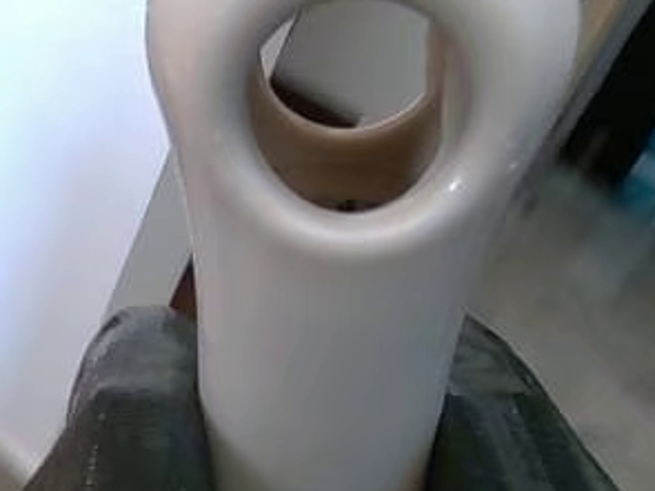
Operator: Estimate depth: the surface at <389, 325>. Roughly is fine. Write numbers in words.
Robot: six centimetres
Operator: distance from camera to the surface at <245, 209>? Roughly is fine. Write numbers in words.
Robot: six centimetres
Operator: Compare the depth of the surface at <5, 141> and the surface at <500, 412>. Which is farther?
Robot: the surface at <5, 141>
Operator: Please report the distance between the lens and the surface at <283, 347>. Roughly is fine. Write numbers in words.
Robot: six centimetres
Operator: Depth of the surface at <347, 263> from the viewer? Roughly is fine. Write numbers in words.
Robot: six centimetres
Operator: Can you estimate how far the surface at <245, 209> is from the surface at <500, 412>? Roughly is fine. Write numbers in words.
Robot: three centimetres
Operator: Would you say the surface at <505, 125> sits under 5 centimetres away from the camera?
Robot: no
